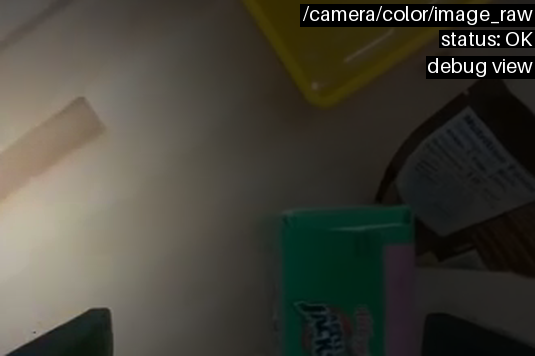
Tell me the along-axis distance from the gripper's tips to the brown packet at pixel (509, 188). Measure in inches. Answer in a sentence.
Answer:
That'd be 3.2 inches.
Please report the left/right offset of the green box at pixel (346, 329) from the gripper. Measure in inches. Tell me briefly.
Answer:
About 1.0 inches right, I think.
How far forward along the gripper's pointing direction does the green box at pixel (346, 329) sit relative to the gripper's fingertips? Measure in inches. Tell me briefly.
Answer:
1.5 inches along the approach axis.
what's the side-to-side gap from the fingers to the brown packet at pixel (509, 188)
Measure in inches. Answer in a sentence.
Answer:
My estimate is 3.6 inches right.
